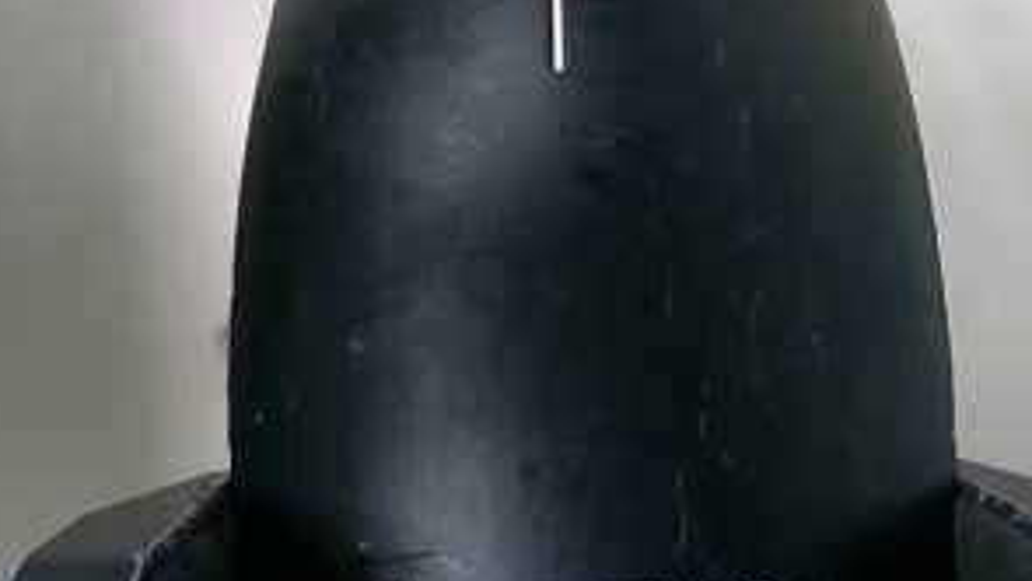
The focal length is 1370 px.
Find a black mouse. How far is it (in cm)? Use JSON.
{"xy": [592, 369], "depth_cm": 8.6}
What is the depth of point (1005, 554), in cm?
8.2
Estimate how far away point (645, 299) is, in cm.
8.8
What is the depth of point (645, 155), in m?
0.091
